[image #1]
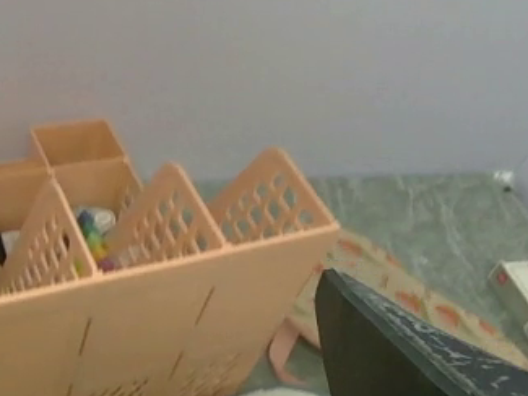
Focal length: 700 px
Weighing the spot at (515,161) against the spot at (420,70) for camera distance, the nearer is the spot at (420,70).
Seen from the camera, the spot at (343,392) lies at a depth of 13 cm.
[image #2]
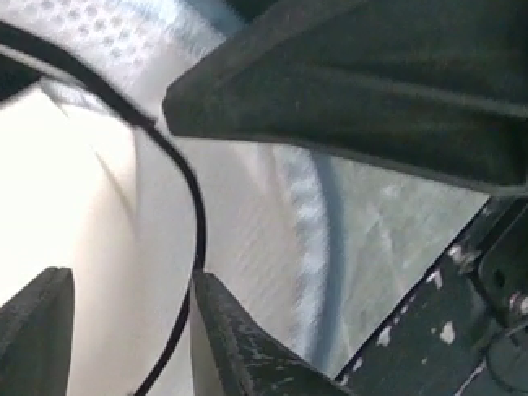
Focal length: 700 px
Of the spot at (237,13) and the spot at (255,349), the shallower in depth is the spot at (255,349).
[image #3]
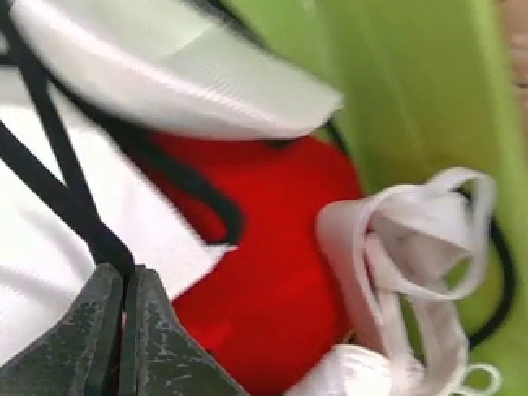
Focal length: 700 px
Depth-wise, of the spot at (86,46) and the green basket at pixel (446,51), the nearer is the spot at (86,46).
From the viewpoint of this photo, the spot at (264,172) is 25 cm away.
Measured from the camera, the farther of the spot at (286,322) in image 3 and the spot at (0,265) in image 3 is the spot at (286,322) in image 3.
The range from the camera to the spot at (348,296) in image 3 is 25 cm.
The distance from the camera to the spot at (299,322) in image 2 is 18 cm.
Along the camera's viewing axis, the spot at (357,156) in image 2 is 16 cm out.
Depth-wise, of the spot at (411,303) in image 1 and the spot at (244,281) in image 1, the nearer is the spot at (244,281) in image 1.
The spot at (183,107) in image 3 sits 21 cm from the camera.
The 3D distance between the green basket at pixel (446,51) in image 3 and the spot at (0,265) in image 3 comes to 18 cm.
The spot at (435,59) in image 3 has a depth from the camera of 27 cm.
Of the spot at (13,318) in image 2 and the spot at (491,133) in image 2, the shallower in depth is the spot at (13,318) in image 2.
